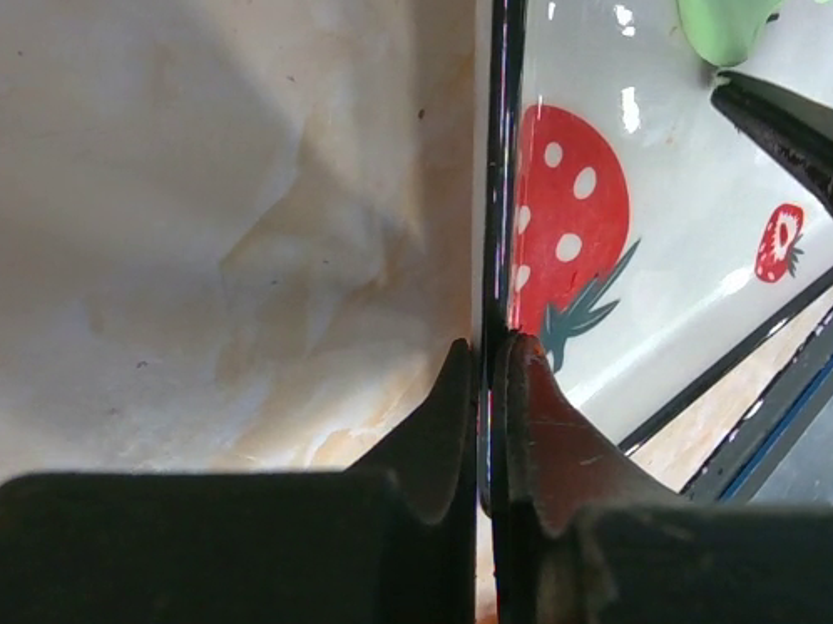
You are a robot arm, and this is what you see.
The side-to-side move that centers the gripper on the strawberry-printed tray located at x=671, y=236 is 48 millimeters to the right.
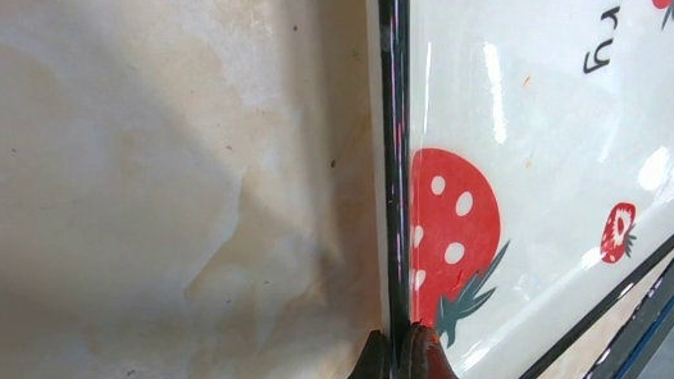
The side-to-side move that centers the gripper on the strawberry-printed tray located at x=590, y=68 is 58 millimeters to the right.
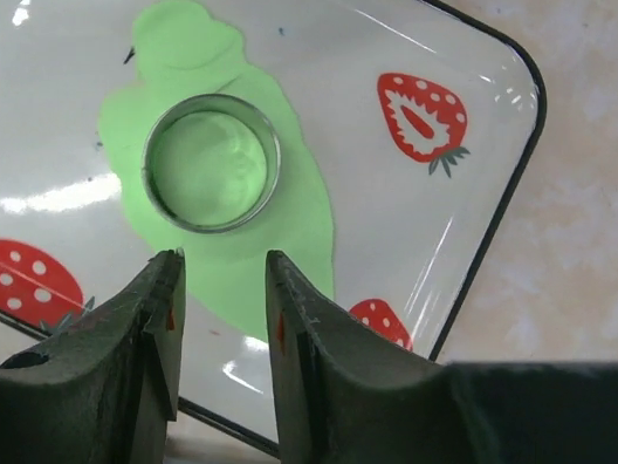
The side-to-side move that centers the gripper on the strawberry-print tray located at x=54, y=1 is 101 millimeters to the left.
